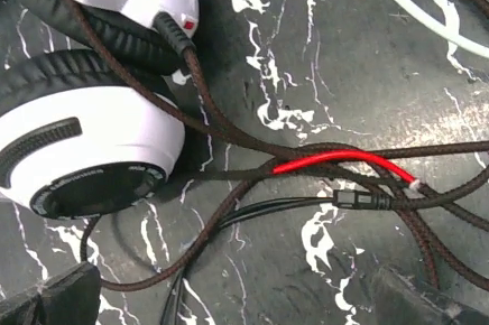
Input: A puck slides from the black ear cushion @ x=140, y=48 horizontally toward the right border of the image. Will it go over the image's central vertical line?
Output: yes
Input: If the camera rolled a half turn around its lens axis, which side of the image would the black ear cushion @ x=140, y=48 be on, left or right?
Output: right
